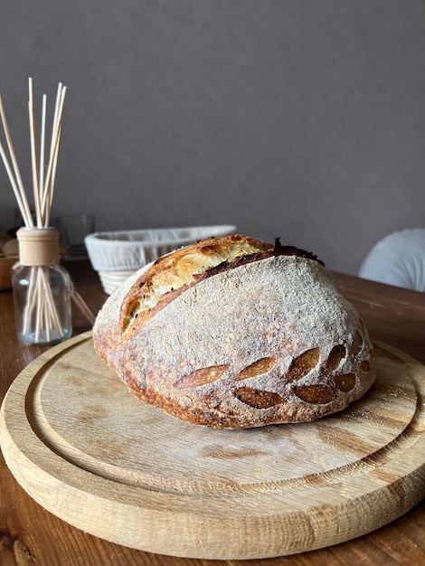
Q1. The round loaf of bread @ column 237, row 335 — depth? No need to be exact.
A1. 570mm.

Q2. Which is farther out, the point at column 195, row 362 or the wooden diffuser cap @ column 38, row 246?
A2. The wooden diffuser cap @ column 38, row 246.

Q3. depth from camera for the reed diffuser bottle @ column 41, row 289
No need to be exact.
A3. 758mm.

